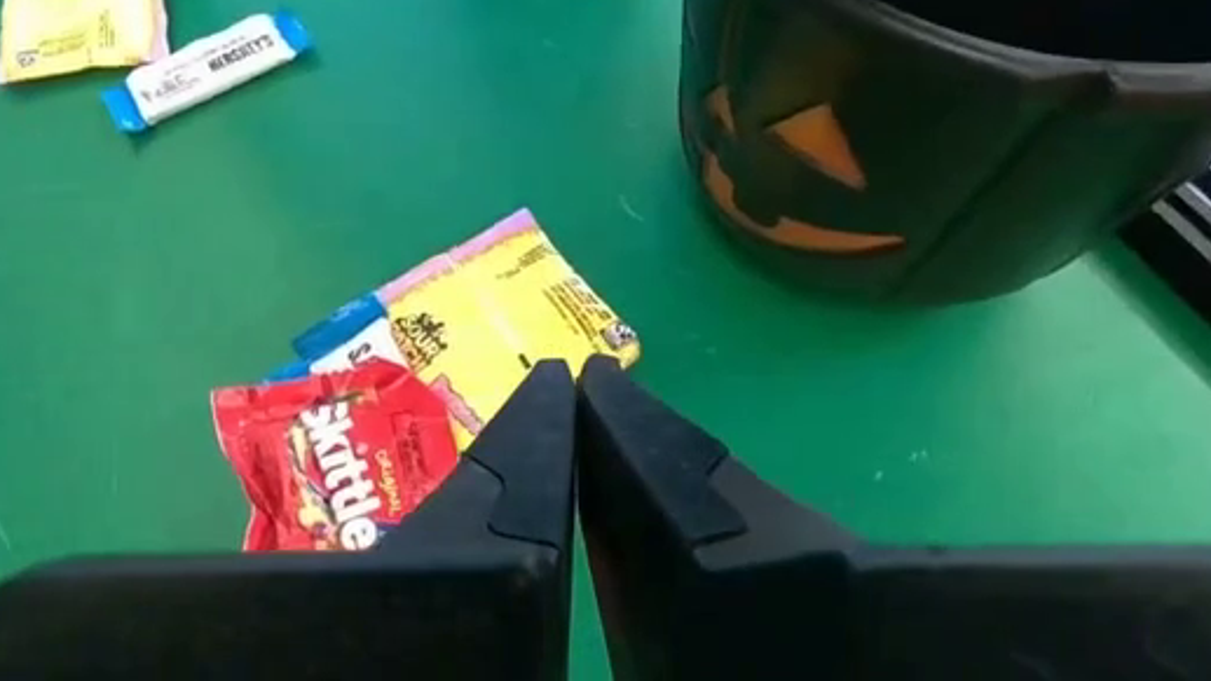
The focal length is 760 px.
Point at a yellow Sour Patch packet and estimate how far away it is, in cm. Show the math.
Pixel: (85, 5)
Endpoints: (0, 25), (162, 3)
Span in the image = sqrt((162 - 0)^2 + (25 - 3)^2) = 163 px
Real span: about 8.0 cm
Distance from the camera = focal length * real span / span in the image = 760 * 8.0 / 163 = 37.3 cm
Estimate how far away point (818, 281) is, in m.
0.258
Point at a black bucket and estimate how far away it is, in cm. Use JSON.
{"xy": [949, 59], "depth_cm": 15.5}
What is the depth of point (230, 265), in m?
0.297
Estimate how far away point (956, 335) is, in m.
0.268
